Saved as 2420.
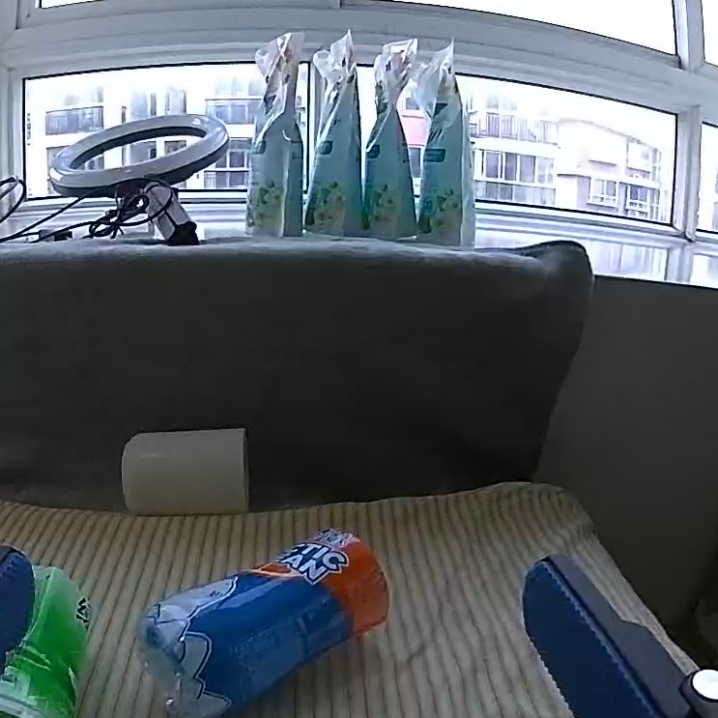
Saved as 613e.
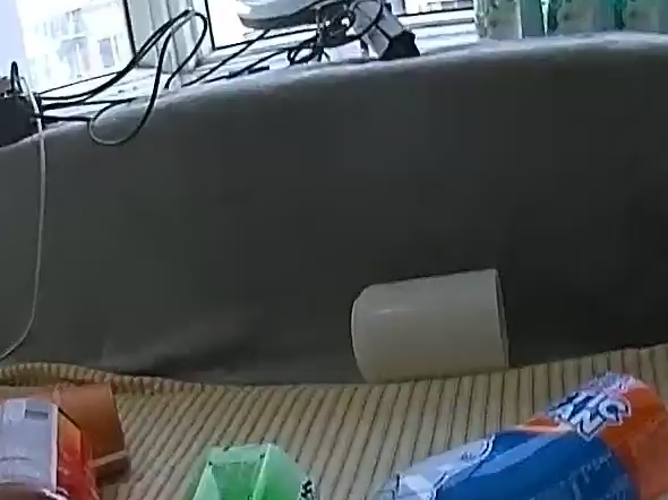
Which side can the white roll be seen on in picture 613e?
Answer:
right
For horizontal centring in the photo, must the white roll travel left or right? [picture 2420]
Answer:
right
